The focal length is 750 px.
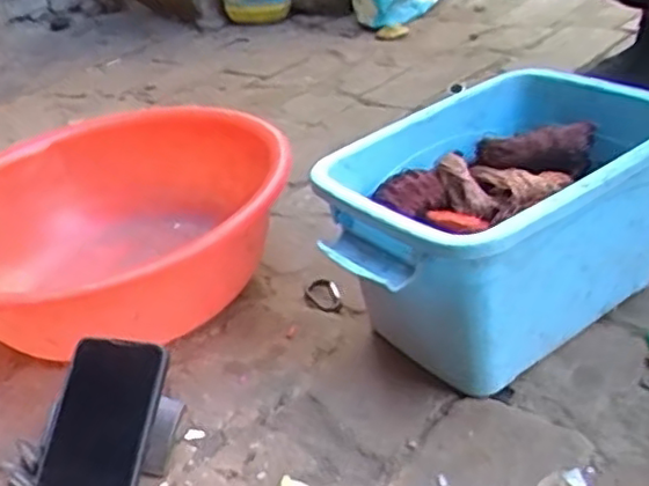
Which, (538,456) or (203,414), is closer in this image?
(538,456)

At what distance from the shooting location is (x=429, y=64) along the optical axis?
1.17 m

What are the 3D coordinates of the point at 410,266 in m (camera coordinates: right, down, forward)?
(0.059, 0.016, 0.508)

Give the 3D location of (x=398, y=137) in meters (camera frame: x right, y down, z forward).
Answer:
(0.065, -0.093, 0.658)

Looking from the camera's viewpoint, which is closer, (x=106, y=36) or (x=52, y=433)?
(x=52, y=433)

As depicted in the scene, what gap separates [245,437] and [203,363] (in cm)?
9.8

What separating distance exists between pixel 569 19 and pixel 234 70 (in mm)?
563

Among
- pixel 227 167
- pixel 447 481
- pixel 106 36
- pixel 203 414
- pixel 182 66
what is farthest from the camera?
pixel 106 36

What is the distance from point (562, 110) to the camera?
629mm

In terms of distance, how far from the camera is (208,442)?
0.58 meters

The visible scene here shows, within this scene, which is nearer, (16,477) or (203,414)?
(16,477)

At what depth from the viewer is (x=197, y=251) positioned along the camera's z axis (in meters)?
0.59

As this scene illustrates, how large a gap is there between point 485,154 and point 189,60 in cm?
89.0

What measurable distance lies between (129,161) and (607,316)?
536mm

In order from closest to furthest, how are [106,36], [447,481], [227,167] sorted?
[447,481]
[227,167]
[106,36]

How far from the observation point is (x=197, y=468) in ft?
1.84

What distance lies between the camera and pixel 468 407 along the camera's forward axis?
1.823 feet

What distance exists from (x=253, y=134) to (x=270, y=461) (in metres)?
0.35

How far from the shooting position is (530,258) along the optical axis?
50.2 centimetres

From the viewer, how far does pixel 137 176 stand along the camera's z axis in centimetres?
86.1

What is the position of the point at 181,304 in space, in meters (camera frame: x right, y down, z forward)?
(-0.123, 0.053, 0.648)

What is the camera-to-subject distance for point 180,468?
56.5cm

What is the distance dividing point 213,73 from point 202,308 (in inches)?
28.92
